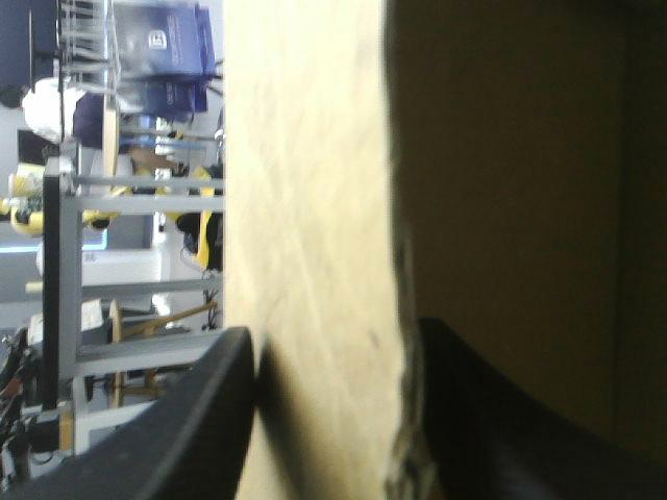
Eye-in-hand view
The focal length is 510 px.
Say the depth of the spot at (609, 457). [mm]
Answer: Roughly 65 millimetres.
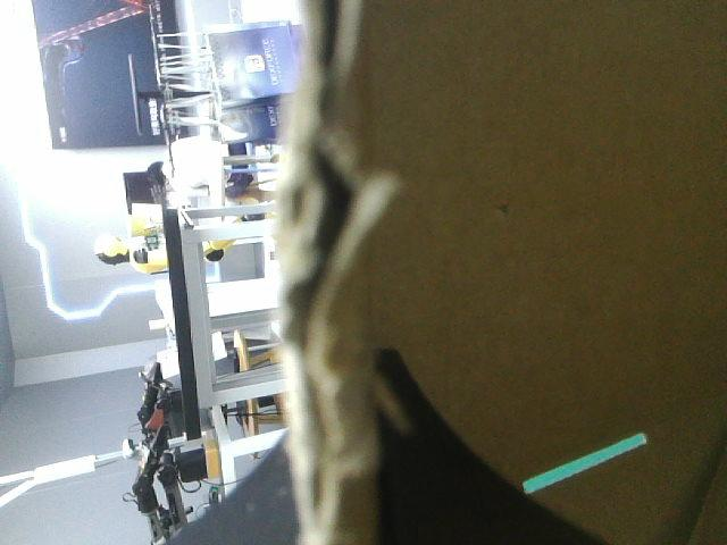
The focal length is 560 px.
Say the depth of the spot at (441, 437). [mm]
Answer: Roughly 82 millimetres.
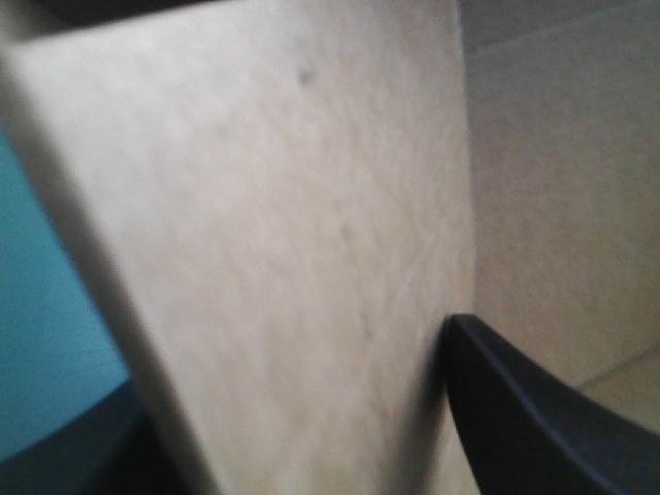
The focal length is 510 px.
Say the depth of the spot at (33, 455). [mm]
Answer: Roughly 69 millimetres.
